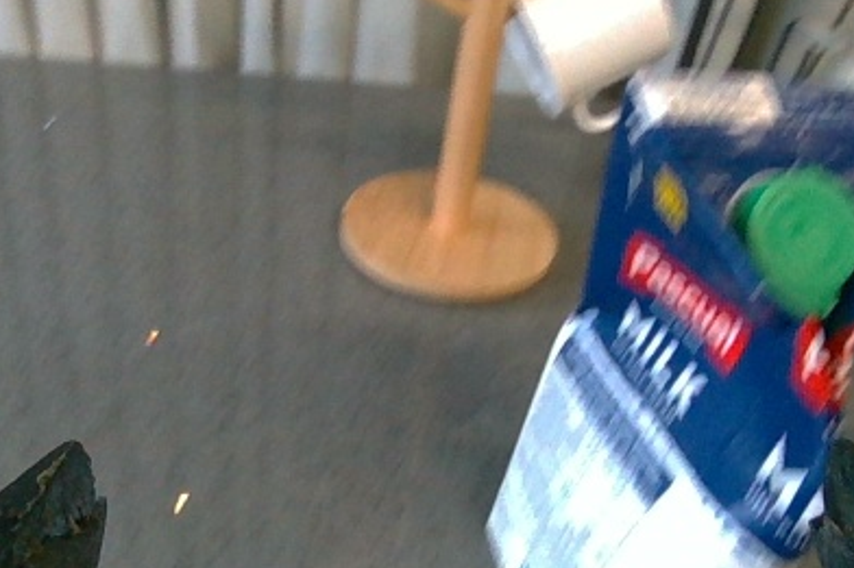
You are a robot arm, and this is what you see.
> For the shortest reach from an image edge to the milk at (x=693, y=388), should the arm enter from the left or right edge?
right
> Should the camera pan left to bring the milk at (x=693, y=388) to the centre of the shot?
no
